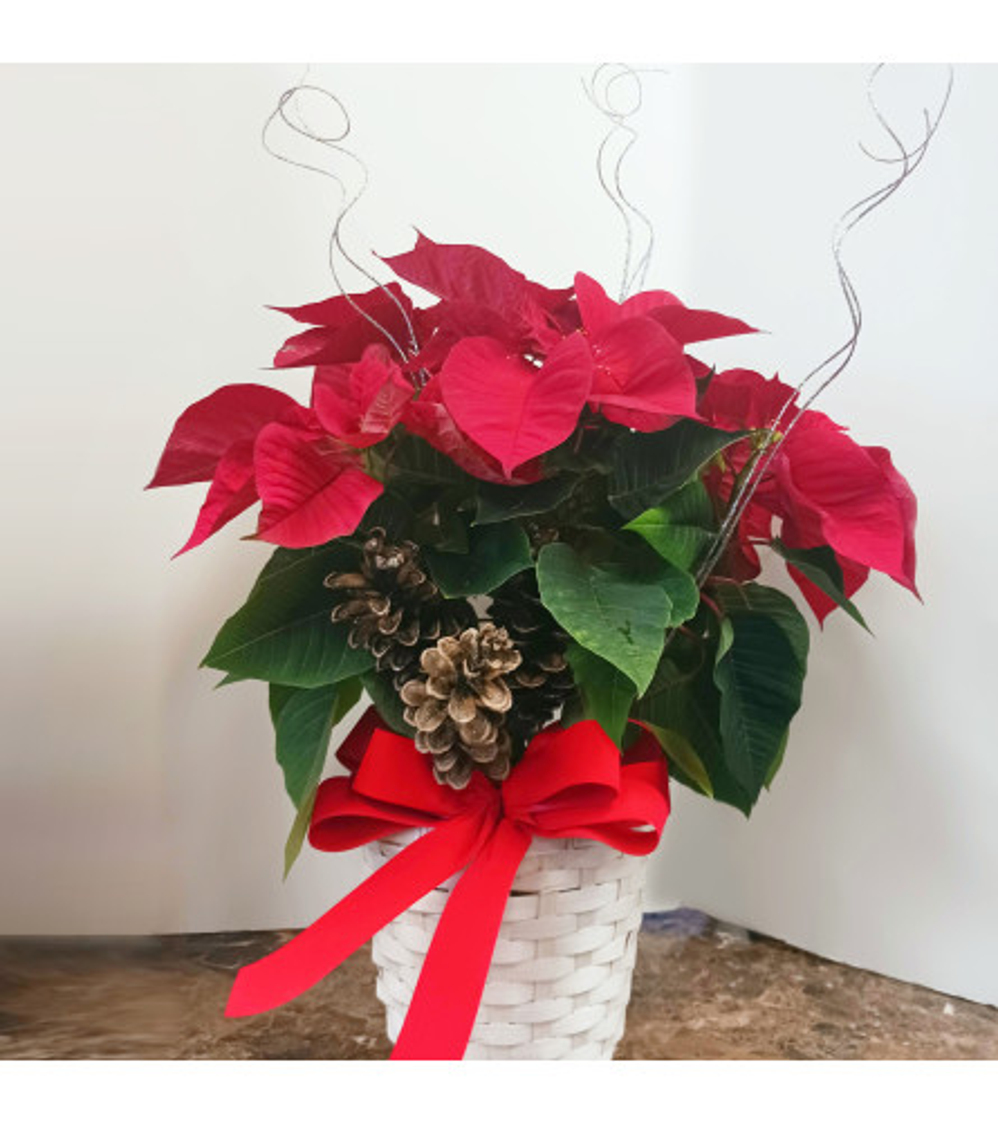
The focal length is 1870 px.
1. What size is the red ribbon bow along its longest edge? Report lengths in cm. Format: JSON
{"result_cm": 26.9}
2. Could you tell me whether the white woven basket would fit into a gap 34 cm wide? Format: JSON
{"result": true}
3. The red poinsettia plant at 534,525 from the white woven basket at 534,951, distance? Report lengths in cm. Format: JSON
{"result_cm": 23.2}
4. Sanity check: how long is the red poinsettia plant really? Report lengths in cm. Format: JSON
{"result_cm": 41.0}
